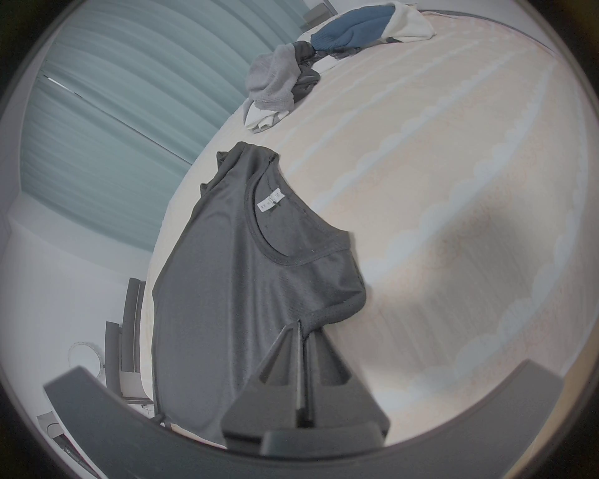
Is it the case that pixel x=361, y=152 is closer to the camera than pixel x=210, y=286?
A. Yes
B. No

A

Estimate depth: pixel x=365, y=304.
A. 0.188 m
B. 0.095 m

B

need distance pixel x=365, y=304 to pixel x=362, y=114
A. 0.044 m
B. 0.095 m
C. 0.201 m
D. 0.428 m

C

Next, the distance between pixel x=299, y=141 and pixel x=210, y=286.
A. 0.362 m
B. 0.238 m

B

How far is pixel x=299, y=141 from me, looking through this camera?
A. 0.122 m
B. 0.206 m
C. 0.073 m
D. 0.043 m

B

